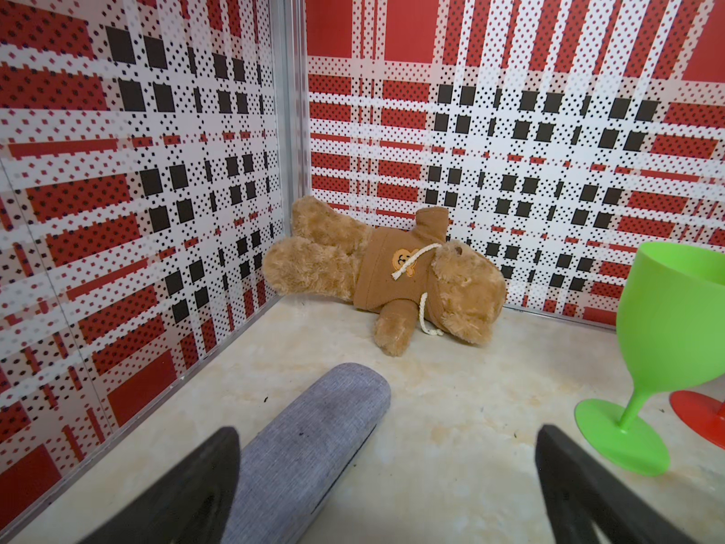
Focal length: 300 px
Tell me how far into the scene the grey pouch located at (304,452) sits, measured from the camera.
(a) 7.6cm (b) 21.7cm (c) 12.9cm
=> (b) 21.7cm
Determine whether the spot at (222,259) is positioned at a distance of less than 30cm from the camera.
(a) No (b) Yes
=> (a) No
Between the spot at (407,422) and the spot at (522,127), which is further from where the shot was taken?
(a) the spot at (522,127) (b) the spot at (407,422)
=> (a) the spot at (522,127)
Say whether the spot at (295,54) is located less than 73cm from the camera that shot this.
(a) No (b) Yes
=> (b) Yes
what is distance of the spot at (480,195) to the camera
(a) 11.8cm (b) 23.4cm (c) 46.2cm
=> (c) 46.2cm
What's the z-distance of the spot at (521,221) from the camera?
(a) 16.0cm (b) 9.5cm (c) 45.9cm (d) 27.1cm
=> (c) 45.9cm
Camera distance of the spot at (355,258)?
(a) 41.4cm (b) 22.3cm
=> (a) 41.4cm
